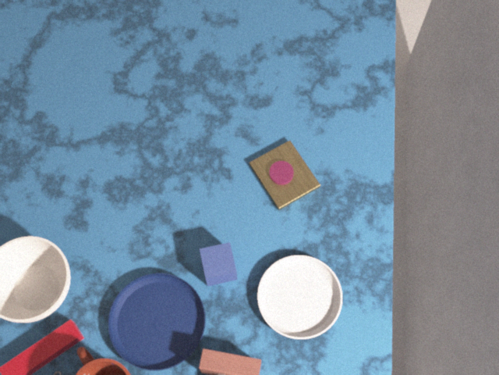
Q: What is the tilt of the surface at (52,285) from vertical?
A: 90 deg
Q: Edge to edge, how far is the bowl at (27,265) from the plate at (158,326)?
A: 6.1 cm
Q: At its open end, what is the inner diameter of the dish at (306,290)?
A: 11.1 cm
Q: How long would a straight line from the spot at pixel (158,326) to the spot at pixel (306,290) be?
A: 20.7 cm
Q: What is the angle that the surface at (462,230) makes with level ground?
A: 90 deg
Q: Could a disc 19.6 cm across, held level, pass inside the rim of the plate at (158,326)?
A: No
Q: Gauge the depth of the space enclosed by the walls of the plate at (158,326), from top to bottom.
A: 1.3 cm
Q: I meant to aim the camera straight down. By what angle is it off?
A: 22 deg
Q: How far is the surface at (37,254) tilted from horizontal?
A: 59 deg
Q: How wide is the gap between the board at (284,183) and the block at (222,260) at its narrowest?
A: 9.1 cm
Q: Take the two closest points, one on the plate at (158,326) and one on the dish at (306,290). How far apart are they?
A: 7.3 cm
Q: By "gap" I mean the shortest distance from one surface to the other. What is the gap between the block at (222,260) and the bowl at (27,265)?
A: 17.4 cm
